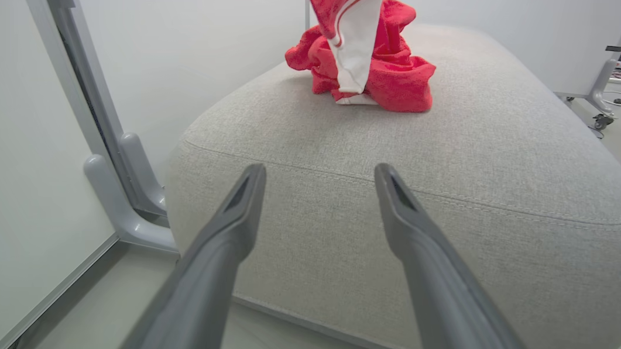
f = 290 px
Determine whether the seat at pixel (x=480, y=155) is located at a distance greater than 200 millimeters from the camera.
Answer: yep
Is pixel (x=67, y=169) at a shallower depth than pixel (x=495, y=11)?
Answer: yep
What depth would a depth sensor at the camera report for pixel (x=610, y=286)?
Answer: 221 millimeters
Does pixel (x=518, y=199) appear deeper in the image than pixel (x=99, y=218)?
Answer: nope
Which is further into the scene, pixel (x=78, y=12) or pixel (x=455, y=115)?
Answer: pixel (x=78, y=12)
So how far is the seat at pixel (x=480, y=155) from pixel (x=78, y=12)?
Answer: 594 millimeters
